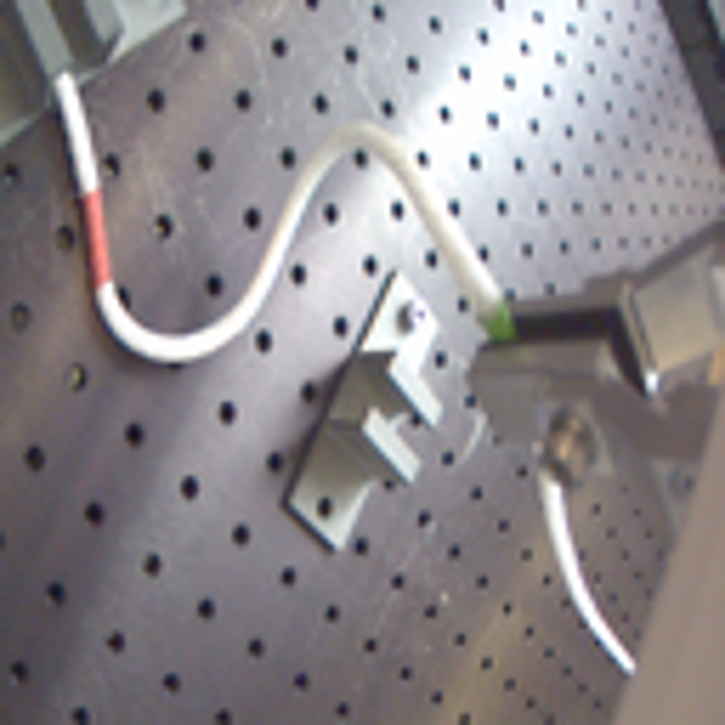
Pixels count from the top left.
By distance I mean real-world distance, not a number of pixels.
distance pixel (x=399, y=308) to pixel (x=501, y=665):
160 mm.
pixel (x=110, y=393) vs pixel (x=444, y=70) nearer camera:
Pixel (x=110, y=393).
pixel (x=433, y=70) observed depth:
272 mm.
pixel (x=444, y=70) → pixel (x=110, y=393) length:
191 mm.
